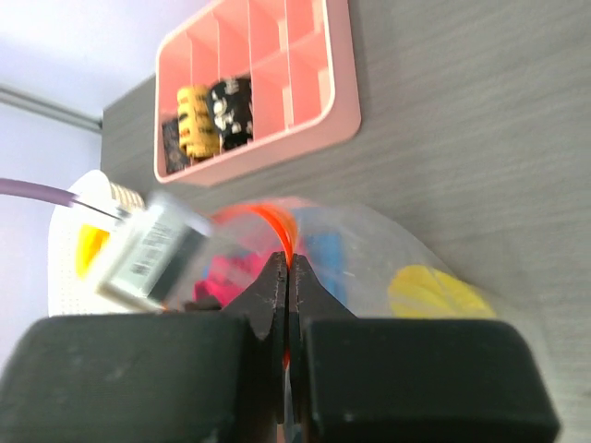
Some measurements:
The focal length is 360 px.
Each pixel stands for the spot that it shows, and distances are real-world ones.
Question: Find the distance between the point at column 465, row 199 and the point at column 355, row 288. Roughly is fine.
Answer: approx. 148 millimetres

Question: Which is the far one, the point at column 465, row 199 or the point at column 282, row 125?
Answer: the point at column 282, row 125

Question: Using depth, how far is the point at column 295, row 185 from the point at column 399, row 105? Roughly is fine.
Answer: approx. 161 millimetres

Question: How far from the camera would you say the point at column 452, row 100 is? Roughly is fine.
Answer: approx. 372 millimetres

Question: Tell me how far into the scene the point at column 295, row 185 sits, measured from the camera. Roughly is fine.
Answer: approx. 478 millimetres

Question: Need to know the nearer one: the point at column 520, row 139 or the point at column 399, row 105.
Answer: the point at column 520, row 139

